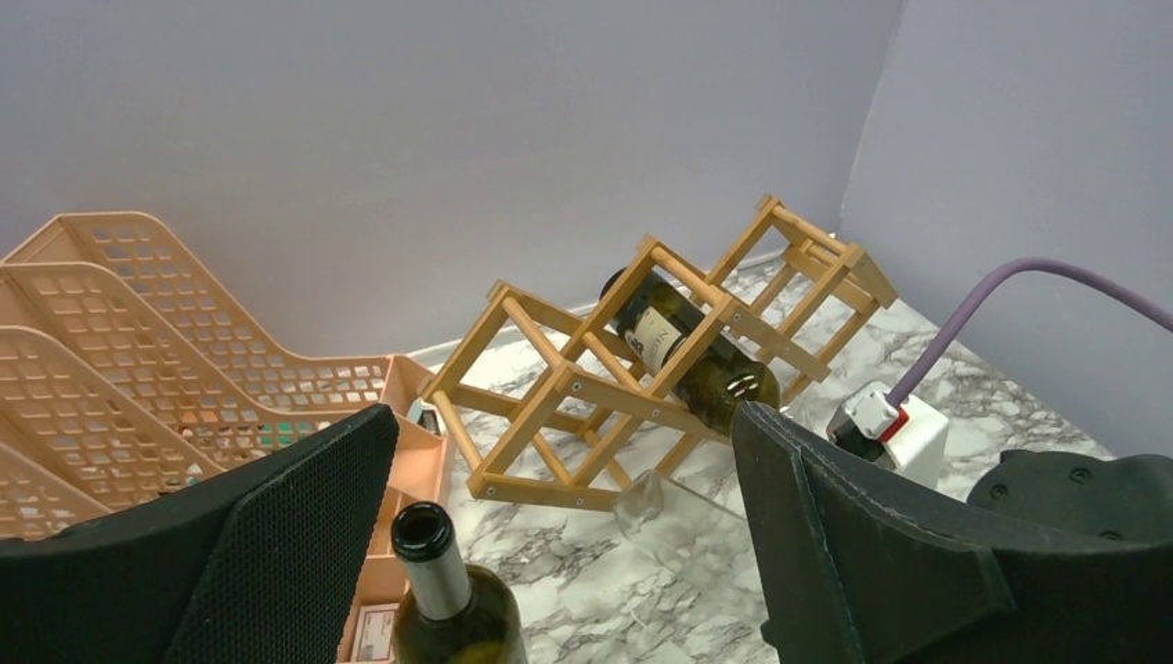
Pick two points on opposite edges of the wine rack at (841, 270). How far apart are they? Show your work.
True size ≈ 39.3 cm
Edges: (459, 449), (833, 236)
Size in pixels = √((833 − 459)² + (449 − 236)²) = 430 px
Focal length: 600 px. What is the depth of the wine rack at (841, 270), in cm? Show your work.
Depth = focal length × true size ÷ size in pixels = 600 × 39.3 ÷ 430 = 54.8 cm
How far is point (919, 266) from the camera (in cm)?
88.9
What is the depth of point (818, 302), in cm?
55.8
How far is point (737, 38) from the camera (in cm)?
71.9
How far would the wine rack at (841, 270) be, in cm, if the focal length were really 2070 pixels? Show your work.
Depth = focal length × true size ÷ size in pixels = 2070 × 39.3 ÷ 430 = 189.2 cm
